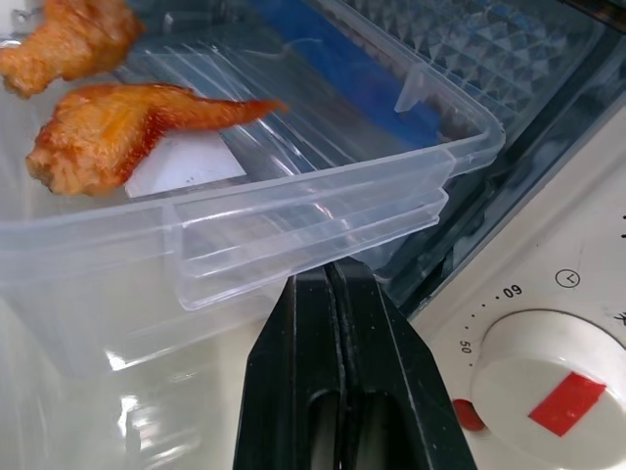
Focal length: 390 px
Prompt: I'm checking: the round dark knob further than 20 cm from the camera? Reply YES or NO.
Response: no round dark knob in this image

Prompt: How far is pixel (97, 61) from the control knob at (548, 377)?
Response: approximately 21.7 cm

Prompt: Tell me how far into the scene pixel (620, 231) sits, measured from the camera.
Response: approximately 9.5 cm

